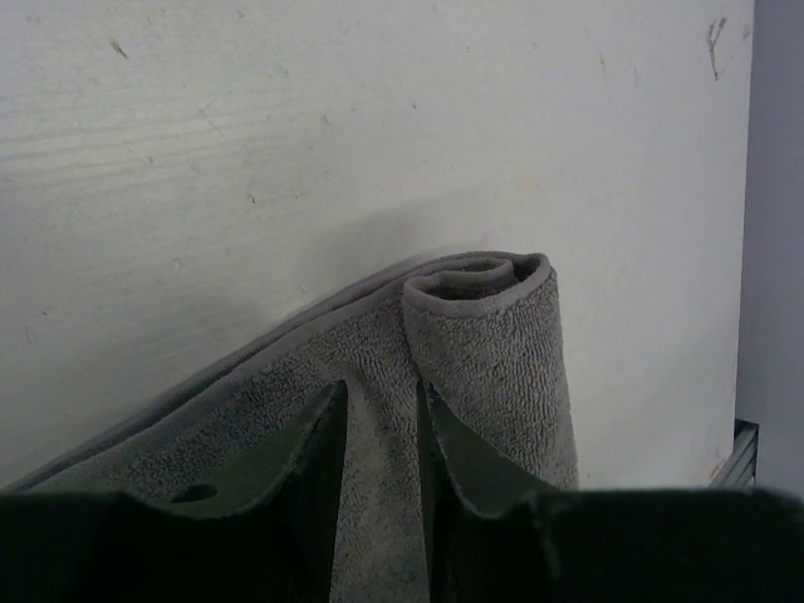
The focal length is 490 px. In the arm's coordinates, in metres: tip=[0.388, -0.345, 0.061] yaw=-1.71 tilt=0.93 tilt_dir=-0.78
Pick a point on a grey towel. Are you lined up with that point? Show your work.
Grey towel: at (470, 323)
Spot straight below the gripper: (319, 360)
Gap right in the picture: about 0.034 m
Gap up in the picture: about 0.016 m
Picture right, in the arm's axes = (cos(yaw), sin(yaw)) = (cos(-1.71), sin(-1.71)) = (-0.139, -0.990)
Picture up, in the arm's axes = (-sin(yaw), cos(yaw)) = (0.990, -0.139)
Move = gap right * picture right + gap up * picture up = 0.034 * (-0.139, -0.990) + 0.016 * (0.990, -0.139) = (0.011, -0.036) m
Goal = tip + move = (0.388, -0.345) + (0.011, -0.036) = (0.399, -0.381) m
Distance to move = sqrt(0.011^2 + (-0.036)^2) = 0.038 m
Lined up (within 0.02 m)? 0.038 >= 0.02, so no
